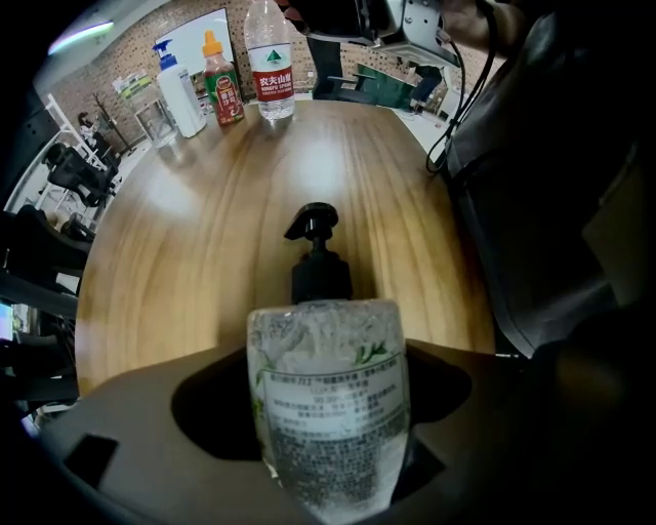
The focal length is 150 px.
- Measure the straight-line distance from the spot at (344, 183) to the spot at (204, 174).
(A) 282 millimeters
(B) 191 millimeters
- B
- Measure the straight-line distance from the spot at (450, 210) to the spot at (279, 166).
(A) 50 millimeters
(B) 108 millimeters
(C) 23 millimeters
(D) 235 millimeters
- D
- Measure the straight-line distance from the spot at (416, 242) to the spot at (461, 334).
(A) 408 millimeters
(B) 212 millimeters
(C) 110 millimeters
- C
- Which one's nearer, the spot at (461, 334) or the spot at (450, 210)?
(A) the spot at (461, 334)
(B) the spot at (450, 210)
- A
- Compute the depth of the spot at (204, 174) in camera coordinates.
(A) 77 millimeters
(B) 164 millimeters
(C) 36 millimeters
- B
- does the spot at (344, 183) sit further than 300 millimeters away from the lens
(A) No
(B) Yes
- A
